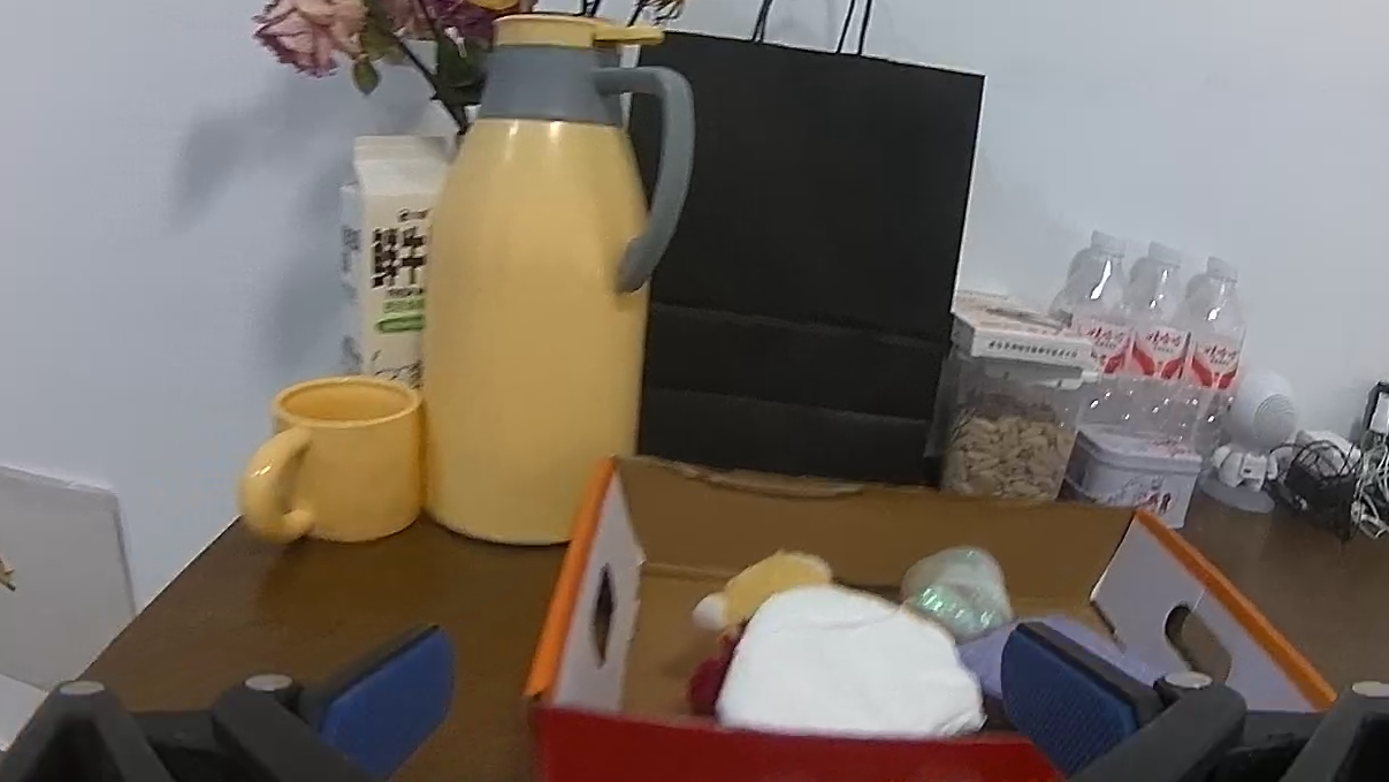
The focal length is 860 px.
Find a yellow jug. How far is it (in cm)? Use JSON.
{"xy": [546, 238], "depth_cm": 46.0}
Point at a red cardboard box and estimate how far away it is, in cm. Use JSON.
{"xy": [634, 774], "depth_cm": 26.8}
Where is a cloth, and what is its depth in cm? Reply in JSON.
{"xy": [826, 659], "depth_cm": 30.4}
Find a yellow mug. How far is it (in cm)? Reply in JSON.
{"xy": [334, 472], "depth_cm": 46.2}
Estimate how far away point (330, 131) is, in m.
0.677
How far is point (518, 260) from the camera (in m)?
0.460
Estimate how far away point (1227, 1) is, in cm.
64.5
